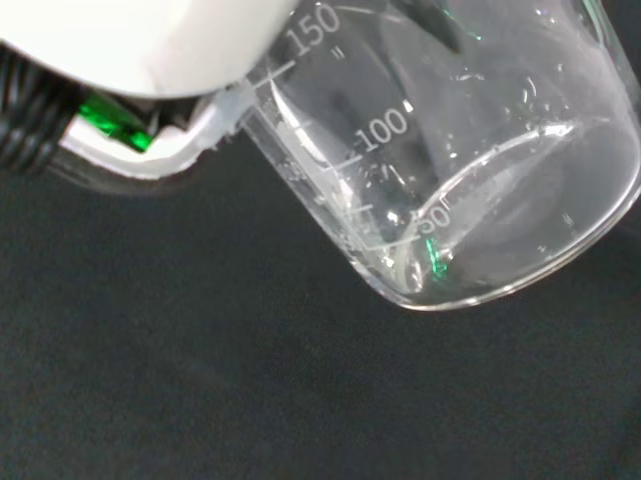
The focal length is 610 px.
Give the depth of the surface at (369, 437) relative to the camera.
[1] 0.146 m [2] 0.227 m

2

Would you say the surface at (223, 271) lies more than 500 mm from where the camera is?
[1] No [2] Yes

1

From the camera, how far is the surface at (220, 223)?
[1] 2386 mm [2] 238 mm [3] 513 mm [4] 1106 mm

2

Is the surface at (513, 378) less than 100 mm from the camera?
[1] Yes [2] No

2

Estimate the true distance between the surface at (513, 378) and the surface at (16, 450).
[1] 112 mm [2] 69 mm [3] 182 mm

3

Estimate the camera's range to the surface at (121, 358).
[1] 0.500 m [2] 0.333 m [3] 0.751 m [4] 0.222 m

4

